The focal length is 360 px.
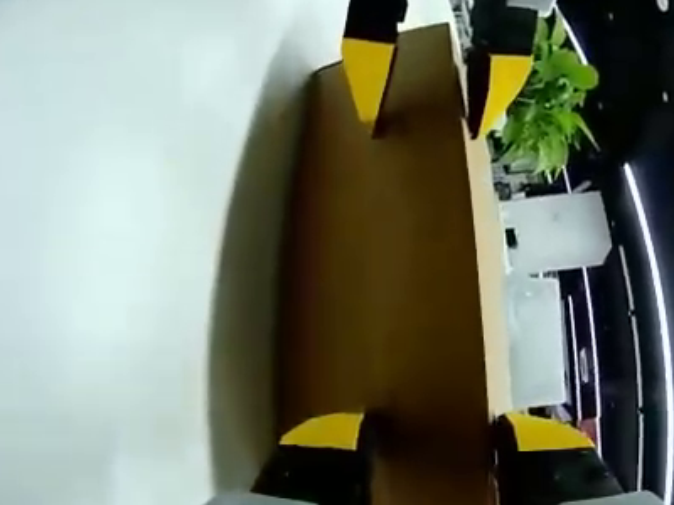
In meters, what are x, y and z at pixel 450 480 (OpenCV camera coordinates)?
(0.030, 0.069, 0.087)

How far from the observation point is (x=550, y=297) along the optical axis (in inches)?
41.53

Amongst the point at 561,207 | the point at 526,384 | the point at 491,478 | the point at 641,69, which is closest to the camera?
the point at 491,478

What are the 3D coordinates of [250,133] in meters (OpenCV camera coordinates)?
(-0.046, -0.058, 0.169)

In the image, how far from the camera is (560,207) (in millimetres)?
4642

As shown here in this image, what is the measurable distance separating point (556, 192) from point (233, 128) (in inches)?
229.03

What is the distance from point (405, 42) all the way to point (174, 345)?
0.191 m

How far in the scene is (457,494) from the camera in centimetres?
8.4

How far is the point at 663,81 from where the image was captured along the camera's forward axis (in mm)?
1953

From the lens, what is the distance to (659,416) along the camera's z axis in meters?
2.620

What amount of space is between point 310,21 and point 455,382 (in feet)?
0.830

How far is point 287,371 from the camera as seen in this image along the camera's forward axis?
0.141 meters

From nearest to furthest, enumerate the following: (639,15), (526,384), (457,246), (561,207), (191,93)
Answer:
1. (457,246)
2. (191,93)
3. (526,384)
4. (639,15)
5. (561,207)

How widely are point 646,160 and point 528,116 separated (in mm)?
3614

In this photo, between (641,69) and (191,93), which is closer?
(191,93)

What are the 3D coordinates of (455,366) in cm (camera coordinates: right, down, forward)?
(3.5, 3.5, 9.9)

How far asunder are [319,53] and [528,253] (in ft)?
18.021

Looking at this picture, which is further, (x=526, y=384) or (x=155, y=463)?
(x=526, y=384)

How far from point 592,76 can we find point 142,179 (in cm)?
77.7

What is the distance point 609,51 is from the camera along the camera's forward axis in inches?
111.41

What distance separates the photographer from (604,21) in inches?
105.63

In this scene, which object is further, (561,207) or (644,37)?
(561,207)

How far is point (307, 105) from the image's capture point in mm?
214
